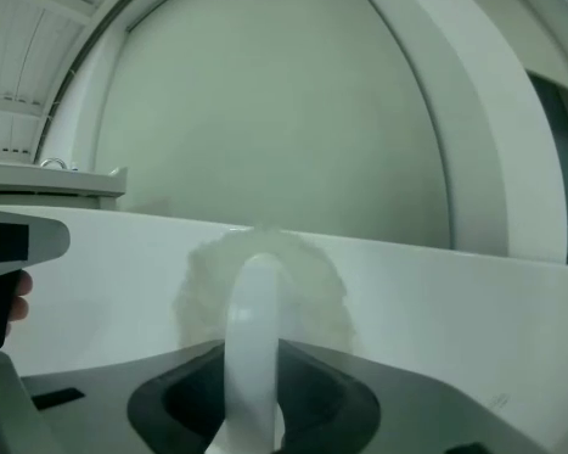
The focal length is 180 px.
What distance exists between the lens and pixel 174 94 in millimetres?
359

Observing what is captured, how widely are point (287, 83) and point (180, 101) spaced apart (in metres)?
0.250

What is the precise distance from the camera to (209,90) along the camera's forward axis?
355 millimetres

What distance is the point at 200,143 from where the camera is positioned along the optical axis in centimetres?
37.8

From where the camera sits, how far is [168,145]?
0.382m

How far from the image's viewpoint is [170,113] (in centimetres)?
36.5

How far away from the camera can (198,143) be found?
0.378 metres

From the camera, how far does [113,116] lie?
38.3cm

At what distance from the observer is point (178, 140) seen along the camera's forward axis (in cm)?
37.9

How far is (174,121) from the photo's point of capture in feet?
1.211

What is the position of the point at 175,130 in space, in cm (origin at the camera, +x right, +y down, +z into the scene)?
(-25.0, -23.8, 37.4)

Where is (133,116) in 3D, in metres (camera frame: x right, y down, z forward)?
(-0.408, -0.329, 0.382)

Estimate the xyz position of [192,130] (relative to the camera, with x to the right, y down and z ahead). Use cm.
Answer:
(-20.3, -22.8, 37.4)
